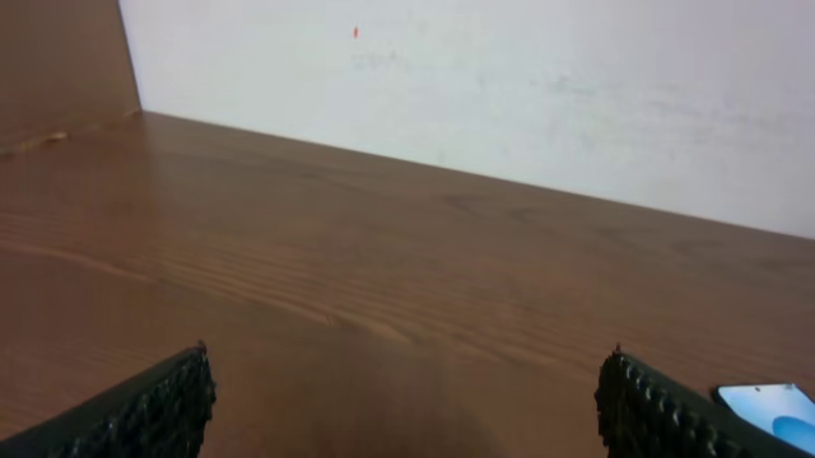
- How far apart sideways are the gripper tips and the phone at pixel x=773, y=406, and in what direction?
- right: 10.4 inches
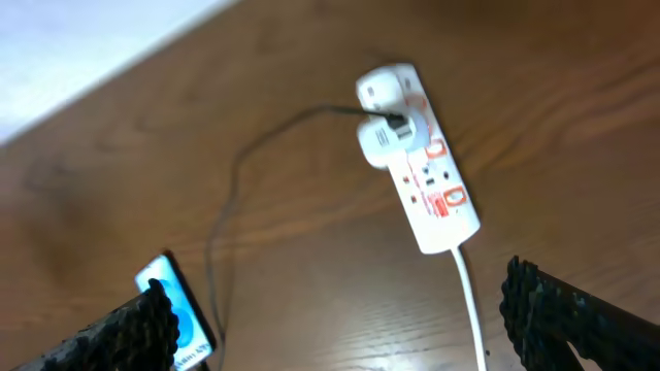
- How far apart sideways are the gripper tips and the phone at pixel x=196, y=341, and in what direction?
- left: 7.2 inches
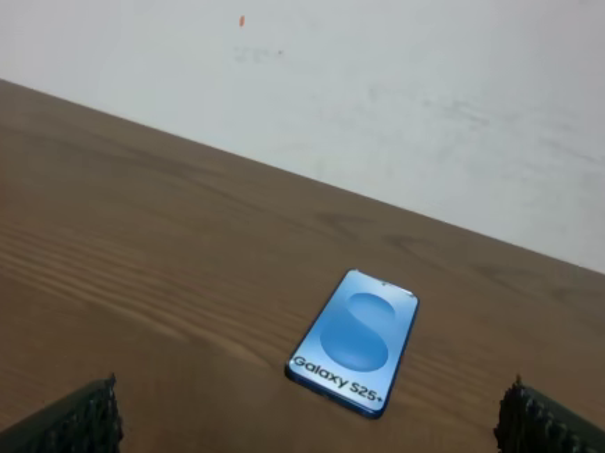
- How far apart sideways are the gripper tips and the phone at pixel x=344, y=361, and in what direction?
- right: 0.9 inches
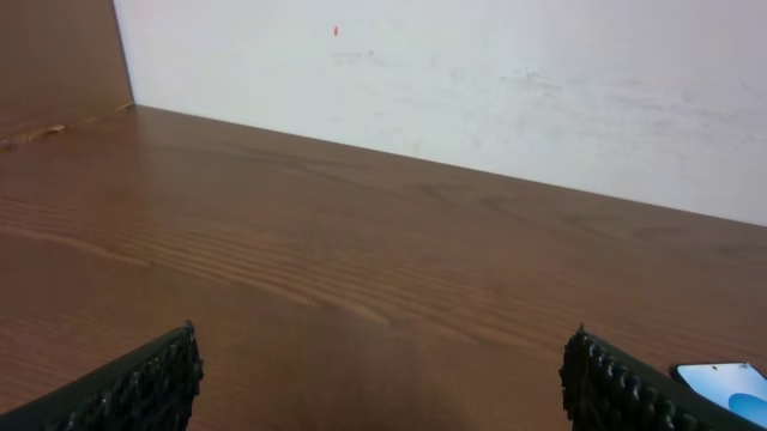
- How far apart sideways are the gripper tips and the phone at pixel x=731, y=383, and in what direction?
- right: 10.6 inches
